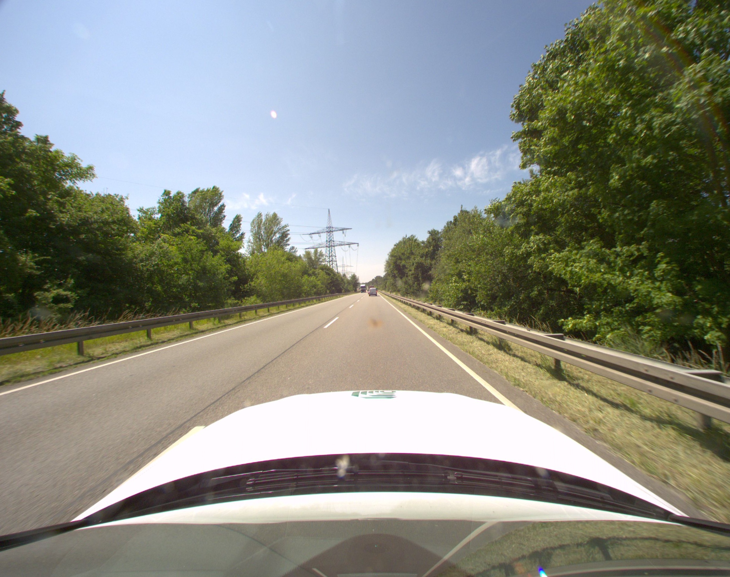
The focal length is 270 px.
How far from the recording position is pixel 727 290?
18.5ft

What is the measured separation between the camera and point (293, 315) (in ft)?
53.6

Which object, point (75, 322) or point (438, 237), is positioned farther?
point (438, 237)

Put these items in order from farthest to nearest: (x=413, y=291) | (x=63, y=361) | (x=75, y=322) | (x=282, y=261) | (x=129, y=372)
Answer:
(x=413, y=291) → (x=282, y=261) → (x=75, y=322) → (x=63, y=361) → (x=129, y=372)

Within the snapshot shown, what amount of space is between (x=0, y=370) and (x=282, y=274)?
92.3 ft

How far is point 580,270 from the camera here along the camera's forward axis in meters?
6.51

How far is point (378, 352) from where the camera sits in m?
6.58

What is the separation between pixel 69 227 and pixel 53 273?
6.80ft

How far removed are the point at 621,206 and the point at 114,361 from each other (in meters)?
12.3

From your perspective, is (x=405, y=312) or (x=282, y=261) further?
(x=282, y=261)

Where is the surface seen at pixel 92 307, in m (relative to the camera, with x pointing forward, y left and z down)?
(11.88, 12.07, 0.89)

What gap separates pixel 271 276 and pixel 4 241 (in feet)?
65.9

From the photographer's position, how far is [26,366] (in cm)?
571

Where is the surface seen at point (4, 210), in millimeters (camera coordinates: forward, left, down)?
(10594, 14164, -2926)

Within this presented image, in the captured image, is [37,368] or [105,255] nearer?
[37,368]

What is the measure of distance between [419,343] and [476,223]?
1099 cm

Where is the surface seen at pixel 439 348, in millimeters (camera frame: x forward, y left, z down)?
(6777, -1720, 1507)

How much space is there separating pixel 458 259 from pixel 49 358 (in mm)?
20461

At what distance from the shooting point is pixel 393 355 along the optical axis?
6217 millimetres

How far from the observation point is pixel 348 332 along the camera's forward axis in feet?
31.1

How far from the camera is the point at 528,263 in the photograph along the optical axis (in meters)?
10.7

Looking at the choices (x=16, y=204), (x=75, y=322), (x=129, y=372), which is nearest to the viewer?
(x=129, y=372)

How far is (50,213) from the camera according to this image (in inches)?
449
